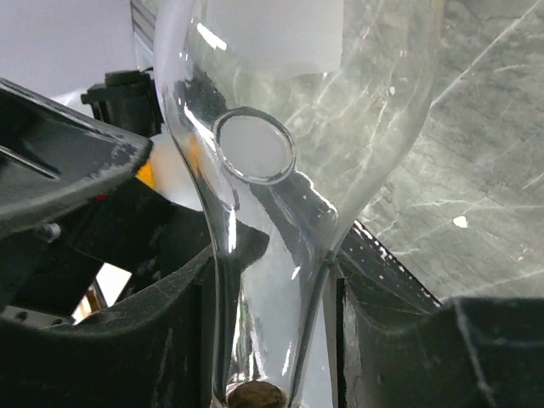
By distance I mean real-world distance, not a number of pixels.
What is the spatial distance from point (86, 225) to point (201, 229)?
0.061m

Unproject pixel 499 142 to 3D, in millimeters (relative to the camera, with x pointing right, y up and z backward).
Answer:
(137, 37, -214)

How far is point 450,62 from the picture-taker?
22.5cm

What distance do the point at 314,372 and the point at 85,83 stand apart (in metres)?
0.704

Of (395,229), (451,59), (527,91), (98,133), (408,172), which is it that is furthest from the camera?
(395,229)

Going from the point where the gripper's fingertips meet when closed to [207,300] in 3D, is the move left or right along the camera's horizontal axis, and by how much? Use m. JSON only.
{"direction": "left", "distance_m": 0.023}

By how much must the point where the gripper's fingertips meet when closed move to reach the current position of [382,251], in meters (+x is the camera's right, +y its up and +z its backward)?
(0.097, -0.025, -0.179)

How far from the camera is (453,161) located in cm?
24.3

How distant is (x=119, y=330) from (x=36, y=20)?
2.480ft

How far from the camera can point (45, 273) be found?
0.202 m

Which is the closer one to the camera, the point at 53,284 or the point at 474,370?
the point at 474,370

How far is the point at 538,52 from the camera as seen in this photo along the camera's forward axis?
0.184 meters

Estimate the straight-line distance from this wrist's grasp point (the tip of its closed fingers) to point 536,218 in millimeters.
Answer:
166

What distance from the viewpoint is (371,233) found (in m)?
0.334

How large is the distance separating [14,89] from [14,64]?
647mm

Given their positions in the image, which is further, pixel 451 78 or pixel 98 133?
pixel 451 78

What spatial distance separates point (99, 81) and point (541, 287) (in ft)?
2.634

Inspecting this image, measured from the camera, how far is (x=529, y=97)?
0.193 metres

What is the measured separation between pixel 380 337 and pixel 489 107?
20.2 cm

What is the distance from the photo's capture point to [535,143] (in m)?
0.197

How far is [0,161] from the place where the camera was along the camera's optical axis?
0.148 m

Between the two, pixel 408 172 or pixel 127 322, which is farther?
pixel 408 172

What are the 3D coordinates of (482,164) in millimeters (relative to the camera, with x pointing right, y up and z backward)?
(134, 25, -227)

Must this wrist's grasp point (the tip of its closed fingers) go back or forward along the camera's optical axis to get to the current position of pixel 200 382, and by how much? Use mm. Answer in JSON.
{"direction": "back", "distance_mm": 37}

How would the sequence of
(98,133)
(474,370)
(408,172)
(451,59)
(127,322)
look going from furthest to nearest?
(408,172) > (451,59) > (98,133) > (127,322) > (474,370)

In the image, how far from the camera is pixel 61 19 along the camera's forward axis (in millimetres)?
652

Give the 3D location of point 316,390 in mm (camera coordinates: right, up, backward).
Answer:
(39, -160, -315)
